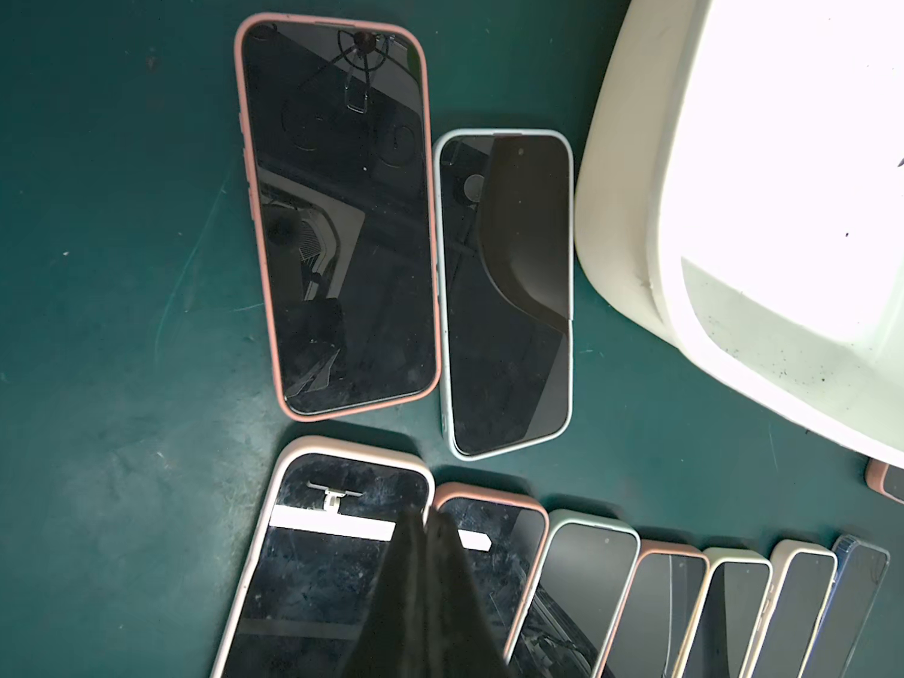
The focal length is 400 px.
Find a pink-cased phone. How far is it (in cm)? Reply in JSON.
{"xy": [337, 221], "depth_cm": 16.9}
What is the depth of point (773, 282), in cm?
26.9
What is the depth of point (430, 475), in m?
0.195
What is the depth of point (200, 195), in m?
0.153
